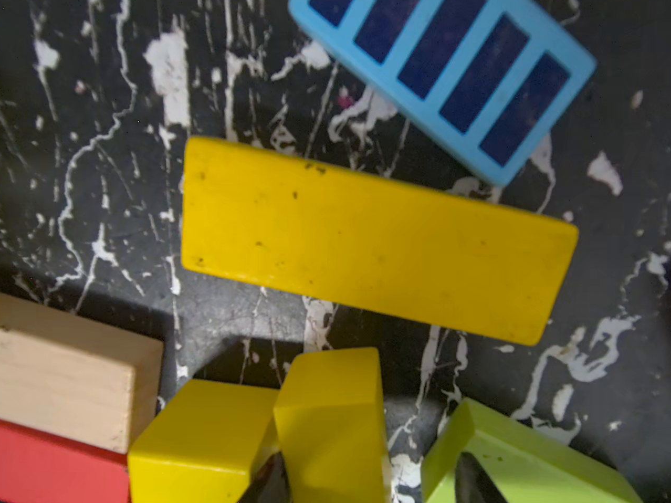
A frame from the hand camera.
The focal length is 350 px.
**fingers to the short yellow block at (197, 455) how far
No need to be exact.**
2 in

